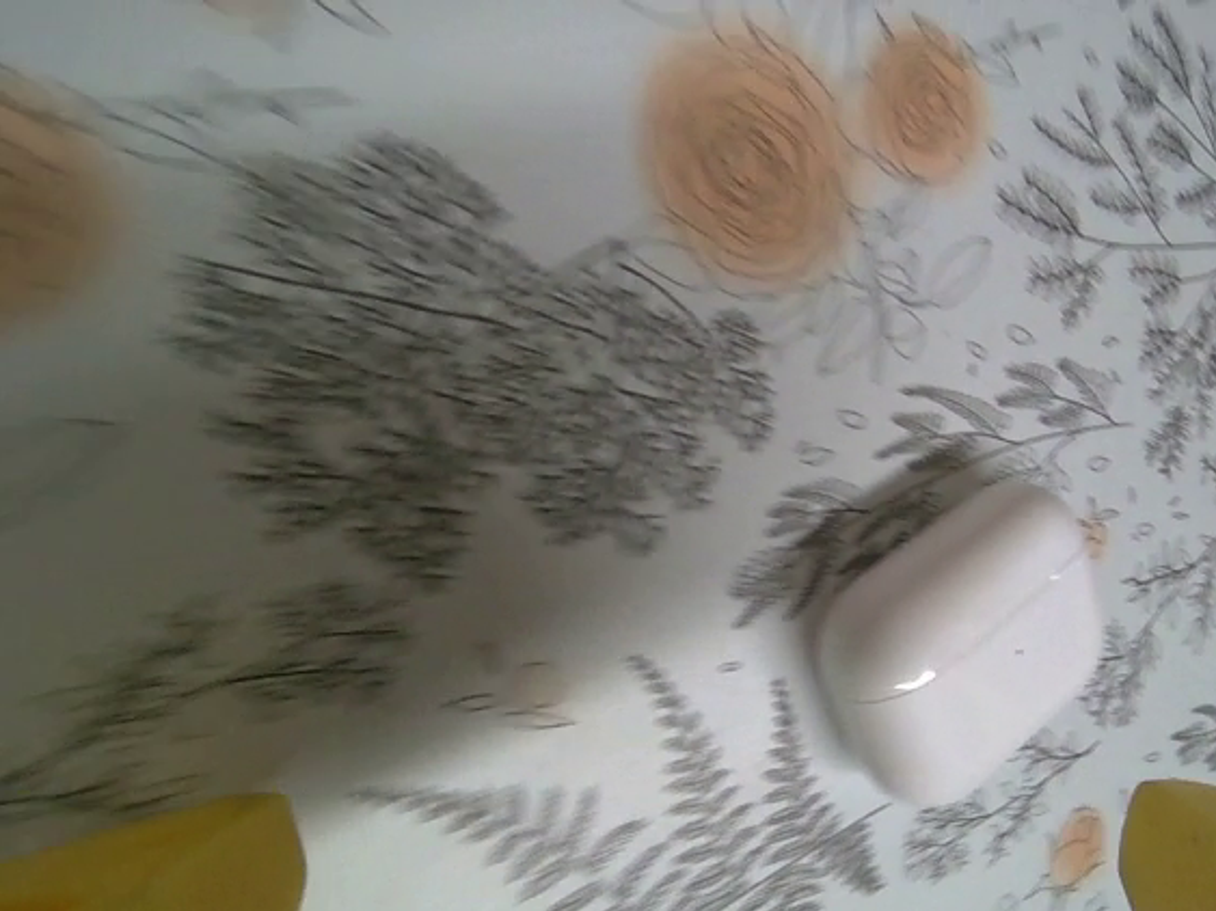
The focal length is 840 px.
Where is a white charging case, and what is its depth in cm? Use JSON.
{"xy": [957, 646], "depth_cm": 13.9}
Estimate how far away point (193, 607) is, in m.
0.103
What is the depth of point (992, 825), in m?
0.175
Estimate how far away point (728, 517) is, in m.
0.140
